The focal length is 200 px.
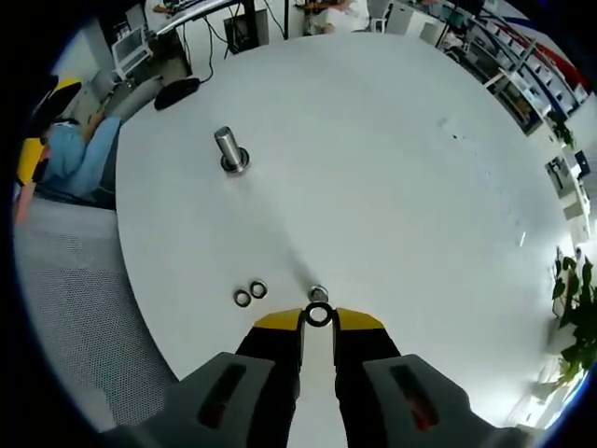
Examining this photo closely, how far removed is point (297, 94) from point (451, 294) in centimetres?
39.0

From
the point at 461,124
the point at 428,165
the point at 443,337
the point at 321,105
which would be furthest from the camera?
the point at 461,124

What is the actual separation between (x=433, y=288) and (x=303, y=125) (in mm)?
287

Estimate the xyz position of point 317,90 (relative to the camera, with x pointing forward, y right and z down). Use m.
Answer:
(0.293, 0.009, -0.236)

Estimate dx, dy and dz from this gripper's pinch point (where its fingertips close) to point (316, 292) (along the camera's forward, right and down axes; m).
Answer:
(0.067, -0.007, 0.017)

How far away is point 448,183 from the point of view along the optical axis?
25.1 centimetres

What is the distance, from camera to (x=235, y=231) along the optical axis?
0.215 metres

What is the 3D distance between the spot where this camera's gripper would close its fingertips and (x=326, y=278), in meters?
0.078

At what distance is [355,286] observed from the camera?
204 mm

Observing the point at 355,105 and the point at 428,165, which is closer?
the point at 428,165

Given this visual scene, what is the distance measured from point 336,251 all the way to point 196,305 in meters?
0.178

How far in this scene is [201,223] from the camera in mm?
215

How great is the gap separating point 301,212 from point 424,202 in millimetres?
168

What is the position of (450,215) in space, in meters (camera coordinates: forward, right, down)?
(0.235, 0.200, -0.011)

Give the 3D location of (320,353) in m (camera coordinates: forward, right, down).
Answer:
(0.181, 0.009, 0.143)

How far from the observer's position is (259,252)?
21.0 centimetres

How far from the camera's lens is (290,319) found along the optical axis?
0.097 meters

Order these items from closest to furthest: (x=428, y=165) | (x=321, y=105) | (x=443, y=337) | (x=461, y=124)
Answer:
(x=443, y=337)
(x=428, y=165)
(x=321, y=105)
(x=461, y=124)

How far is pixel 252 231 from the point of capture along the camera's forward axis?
216 millimetres

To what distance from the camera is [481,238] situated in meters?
0.228

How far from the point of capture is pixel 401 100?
0.996ft

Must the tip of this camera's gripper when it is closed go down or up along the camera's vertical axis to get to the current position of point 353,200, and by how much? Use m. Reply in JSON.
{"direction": "up", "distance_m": 0.082}

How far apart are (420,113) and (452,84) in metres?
0.322

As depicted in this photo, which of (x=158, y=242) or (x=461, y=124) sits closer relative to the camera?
(x=158, y=242)

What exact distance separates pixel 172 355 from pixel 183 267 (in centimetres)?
12.6

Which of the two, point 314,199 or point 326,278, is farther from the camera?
point 314,199

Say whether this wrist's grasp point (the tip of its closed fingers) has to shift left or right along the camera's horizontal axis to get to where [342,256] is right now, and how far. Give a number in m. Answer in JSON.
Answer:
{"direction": "right", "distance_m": 0.022}
